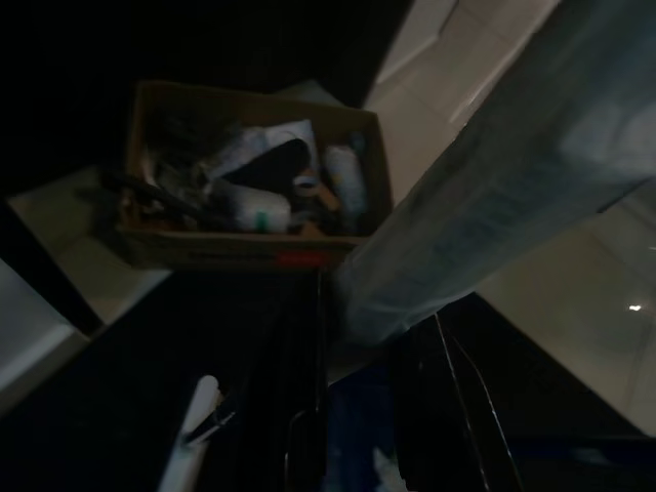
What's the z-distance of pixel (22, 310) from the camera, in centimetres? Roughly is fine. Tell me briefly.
From where the picture was taken, pixel (22, 310) is about 47 centimetres away.
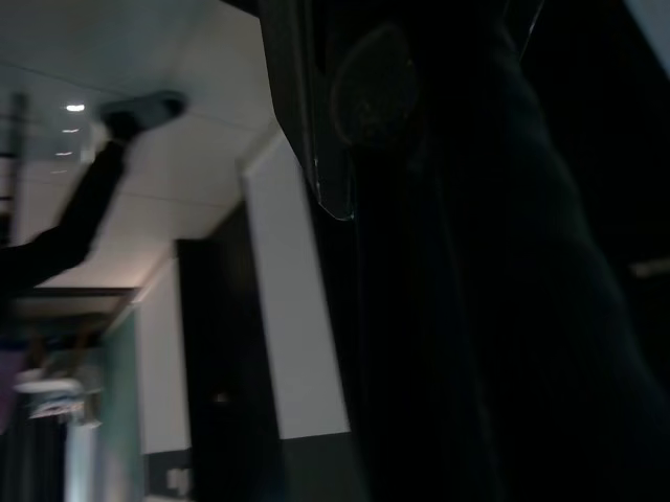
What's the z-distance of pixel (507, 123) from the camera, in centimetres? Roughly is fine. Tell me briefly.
From where the picture was taken, pixel (507, 123) is about 6 centimetres away.
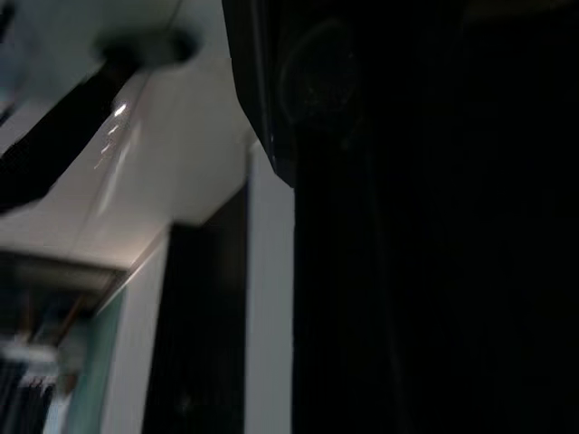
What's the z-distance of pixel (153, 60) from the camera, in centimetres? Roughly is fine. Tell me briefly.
From where the picture was taken, pixel (153, 60) is about 87 centimetres away.
